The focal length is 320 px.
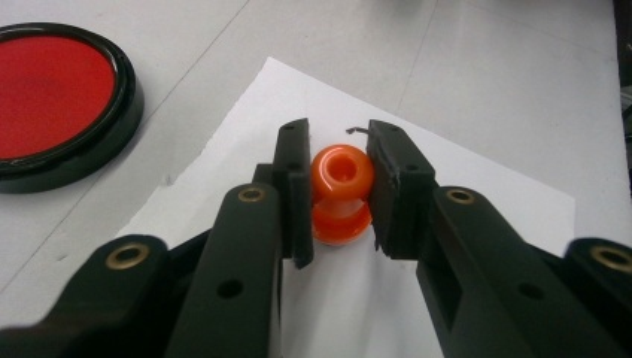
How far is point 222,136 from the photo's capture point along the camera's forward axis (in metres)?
0.129

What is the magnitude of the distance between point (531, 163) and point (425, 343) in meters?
0.094

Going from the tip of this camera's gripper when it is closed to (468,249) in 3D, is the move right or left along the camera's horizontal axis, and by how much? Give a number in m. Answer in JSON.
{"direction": "right", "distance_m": 0.022}

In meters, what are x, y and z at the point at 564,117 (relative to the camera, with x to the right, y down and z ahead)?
(0.123, -0.031, 0.159)

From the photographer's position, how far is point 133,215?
110mm

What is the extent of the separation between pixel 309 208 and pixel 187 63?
0.104 m

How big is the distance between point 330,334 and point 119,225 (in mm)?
78

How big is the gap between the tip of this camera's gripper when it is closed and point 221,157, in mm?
45

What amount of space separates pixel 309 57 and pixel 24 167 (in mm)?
117

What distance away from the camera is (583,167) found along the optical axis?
0.480ft

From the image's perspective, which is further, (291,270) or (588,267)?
(291,270)

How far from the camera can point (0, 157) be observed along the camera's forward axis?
0.101 m

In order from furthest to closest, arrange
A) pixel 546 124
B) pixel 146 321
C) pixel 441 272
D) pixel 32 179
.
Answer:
pixel 546 124 > pixel 32 179 > pixel 441 272 > pixel 146 321

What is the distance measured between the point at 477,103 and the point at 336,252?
10.3 cm

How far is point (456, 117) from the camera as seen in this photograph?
5.89 inches

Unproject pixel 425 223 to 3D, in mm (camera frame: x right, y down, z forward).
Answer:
(26, 10, 77)

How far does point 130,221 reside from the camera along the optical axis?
109 millimetres

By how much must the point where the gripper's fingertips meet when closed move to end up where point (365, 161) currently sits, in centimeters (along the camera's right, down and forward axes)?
(1.0, -0.1, -1.1)

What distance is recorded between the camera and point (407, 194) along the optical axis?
7.8 centimetres

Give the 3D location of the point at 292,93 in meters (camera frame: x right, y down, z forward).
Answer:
(-0.010, -0.038, 0.143)

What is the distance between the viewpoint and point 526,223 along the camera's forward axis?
129 millimetres

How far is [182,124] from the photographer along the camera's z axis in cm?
12.9

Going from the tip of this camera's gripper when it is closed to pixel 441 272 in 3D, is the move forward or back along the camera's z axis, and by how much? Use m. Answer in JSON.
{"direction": "back", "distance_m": 0.035}

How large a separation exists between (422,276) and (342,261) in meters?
0.037

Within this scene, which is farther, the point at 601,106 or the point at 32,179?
the point at 601,106

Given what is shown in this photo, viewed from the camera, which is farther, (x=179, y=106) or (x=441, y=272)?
(x=179, y=106)

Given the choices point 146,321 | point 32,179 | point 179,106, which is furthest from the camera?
point 179,106
